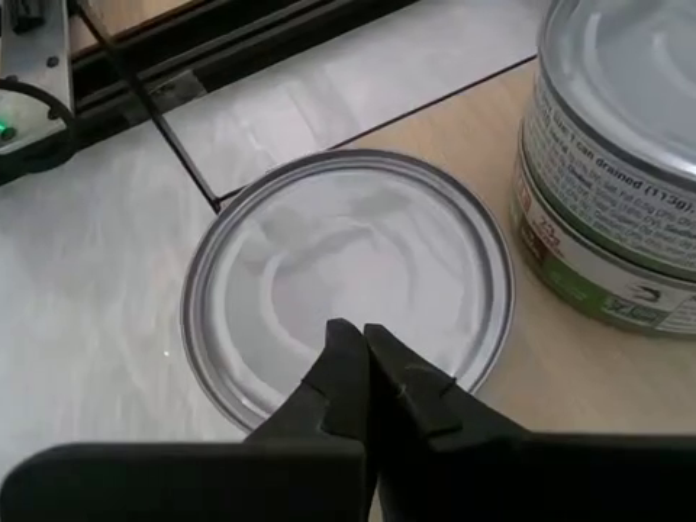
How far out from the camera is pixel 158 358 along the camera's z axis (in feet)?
0.71

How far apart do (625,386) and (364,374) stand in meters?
0.15

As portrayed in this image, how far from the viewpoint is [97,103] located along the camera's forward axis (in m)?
0.30

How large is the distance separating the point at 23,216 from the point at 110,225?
6.6cm

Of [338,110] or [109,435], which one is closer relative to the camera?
[109,435]

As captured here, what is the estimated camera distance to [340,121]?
0.27 m

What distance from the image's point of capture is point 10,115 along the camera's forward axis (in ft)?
0.92

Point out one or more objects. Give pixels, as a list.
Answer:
- grey-topped can [348, 276]

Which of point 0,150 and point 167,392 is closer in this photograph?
point 167,392

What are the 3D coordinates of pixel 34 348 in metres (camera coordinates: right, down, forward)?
(-0.164, 0.046, 0.231)

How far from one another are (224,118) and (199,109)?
22mm

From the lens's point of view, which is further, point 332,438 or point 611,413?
point 611,413

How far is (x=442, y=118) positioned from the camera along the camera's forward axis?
259 mm

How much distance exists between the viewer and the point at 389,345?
92 millimetres

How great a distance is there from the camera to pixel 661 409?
179mm

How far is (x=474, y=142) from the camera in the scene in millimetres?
249

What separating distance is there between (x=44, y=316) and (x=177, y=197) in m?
0.10

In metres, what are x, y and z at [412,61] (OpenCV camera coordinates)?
(0.038, -0.120, 0.284)
